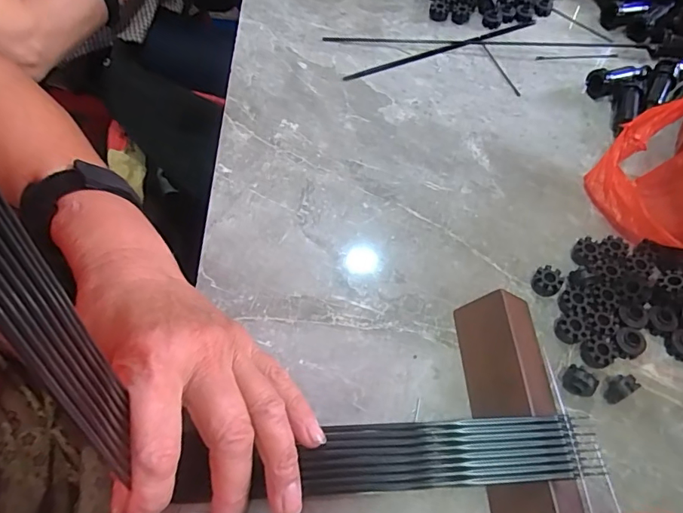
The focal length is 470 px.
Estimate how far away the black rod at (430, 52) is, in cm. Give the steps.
Opposite edges: (342, 79), (535, 23)
Actual span ≈ 19.1 cm
Apparent span = √((535 - 342)² + (79 - 23)²) = 201 px
Distance from the camera = focal length × actual span / apparent span = 470 × 19.1 / 201 = 44.7 cm
